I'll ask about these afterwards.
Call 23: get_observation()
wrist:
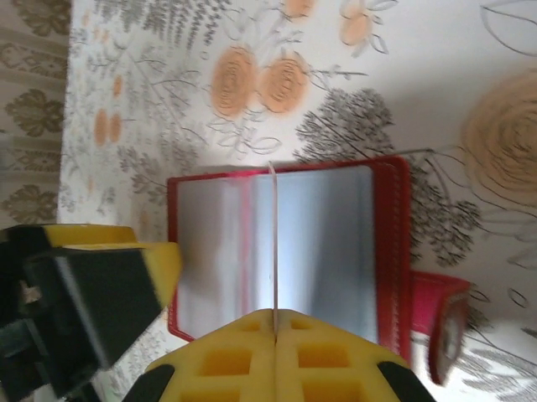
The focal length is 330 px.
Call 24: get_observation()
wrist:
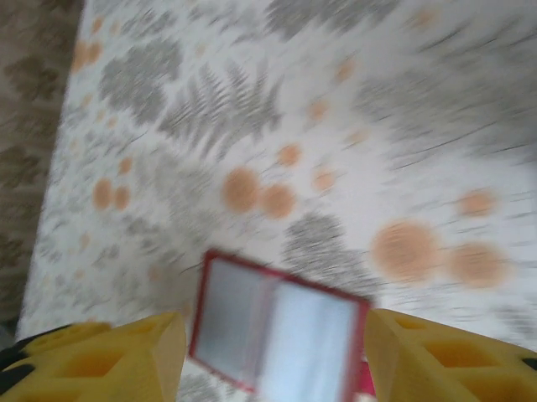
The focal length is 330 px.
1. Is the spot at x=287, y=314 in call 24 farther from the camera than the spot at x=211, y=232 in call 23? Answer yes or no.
Yes
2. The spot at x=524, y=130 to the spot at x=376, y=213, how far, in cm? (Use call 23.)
5 centimeters
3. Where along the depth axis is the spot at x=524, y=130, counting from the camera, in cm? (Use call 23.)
9 centimeters
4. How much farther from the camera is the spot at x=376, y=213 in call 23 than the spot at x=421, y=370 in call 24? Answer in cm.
6 centimeters
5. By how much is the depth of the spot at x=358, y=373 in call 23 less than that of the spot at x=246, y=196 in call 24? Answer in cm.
23 centimeters
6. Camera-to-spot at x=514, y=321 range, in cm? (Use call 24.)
19 centimeters
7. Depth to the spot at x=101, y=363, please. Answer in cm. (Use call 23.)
15 centimeters
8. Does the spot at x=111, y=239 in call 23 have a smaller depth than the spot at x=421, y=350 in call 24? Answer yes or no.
No
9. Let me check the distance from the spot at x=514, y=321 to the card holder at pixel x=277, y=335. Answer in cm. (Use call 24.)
16 centimeters
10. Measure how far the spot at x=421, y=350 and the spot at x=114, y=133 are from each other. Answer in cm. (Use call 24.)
42 centimeters
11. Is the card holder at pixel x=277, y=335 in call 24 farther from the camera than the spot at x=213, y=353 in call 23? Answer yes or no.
Yes
